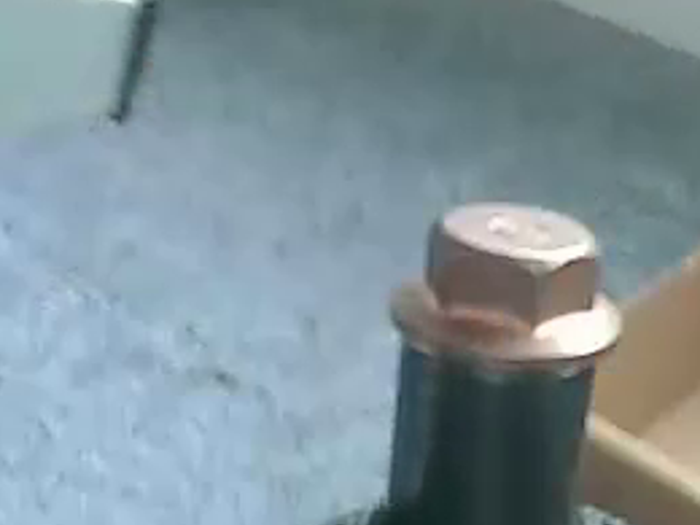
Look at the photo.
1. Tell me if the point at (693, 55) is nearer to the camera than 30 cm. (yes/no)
No.
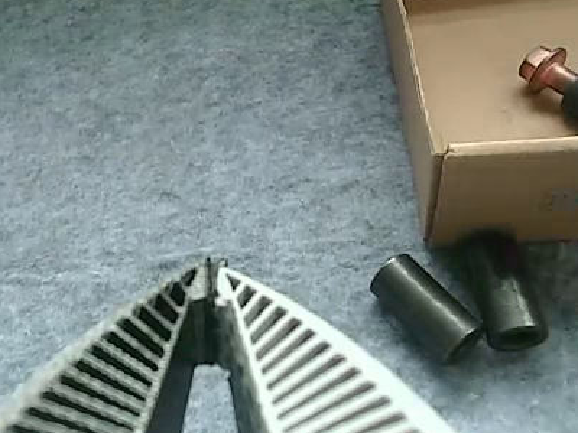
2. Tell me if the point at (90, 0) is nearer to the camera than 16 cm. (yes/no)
No.
